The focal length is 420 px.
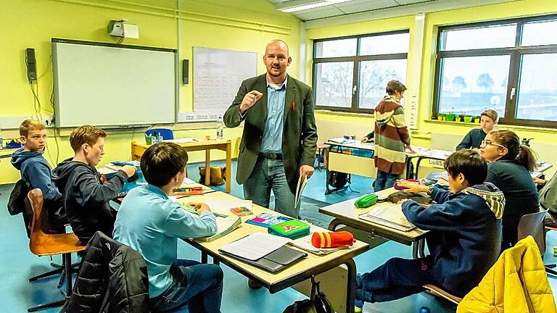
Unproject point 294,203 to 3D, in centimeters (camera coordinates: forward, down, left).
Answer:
(259, 29, -10)

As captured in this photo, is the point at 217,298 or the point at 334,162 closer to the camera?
the point at 217,298

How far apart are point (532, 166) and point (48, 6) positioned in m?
5.65

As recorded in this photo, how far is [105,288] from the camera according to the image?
1489mm

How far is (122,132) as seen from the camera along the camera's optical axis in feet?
20.5

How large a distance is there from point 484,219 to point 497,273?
1.70 feet

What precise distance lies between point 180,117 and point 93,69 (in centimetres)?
151

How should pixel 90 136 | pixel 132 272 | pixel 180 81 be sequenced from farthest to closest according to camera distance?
1. pixel 180 81
2. pixel 90 136
3. pixel 132 272

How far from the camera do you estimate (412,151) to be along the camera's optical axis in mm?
4902

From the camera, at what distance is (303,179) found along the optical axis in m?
2.53

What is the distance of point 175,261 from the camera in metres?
1.80

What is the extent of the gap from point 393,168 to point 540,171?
1382 millimetres

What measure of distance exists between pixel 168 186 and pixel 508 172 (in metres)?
1.90

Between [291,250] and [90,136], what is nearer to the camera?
[291,250]

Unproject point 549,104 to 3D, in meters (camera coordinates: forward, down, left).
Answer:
(5.48, -0.67, -3.52)

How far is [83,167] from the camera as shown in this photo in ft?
7.38

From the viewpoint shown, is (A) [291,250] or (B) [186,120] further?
(B) [186,120]

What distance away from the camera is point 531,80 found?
5.59m

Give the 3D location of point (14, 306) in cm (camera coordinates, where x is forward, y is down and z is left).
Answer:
(245, 87, 153)

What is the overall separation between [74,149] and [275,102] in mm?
1182

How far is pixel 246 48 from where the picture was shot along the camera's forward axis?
24.4 feet

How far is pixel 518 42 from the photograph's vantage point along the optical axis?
5617 mm

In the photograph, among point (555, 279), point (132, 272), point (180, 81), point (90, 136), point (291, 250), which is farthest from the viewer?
point (180, 81)
